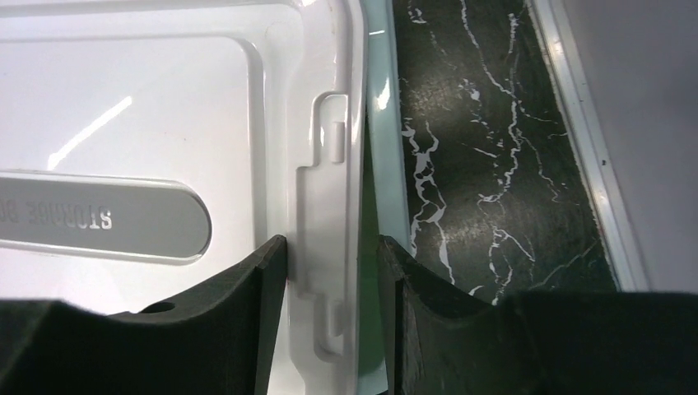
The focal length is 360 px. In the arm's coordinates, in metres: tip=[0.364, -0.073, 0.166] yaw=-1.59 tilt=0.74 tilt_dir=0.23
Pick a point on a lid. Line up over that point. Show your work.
Lid: at (183, 102)
Spot straight below the gripper: (330, 243)
Gap right in the image ~ -0.067 m
Gap up in the image ~ 0.060 m
Image right, in the arm's axes = (cos(yaw), sin(yaw)) = (cos(-1.59), sin(-1.59)) = (-0.019, -1.000)
Image up, in the arm's axes = (-sin(yaw), cos(yaw)) = (1.000, -0.019)
Move = gap right * image right + gap up * image up = -0.067 * (-0.019, -1.000) + 0.060 * (1.000, -0.019) = (0.061, 0.066) m
New position = tip + move = (0.364, -0.073) + (0.061, 0.066) = (0.425, -0.007) m
Distance to move = sqrt(0.061**2 + 0.066**2) = 0.090 m
Lined up to begin with (within 0.02 m)? 0.090 >= 0.02, so no
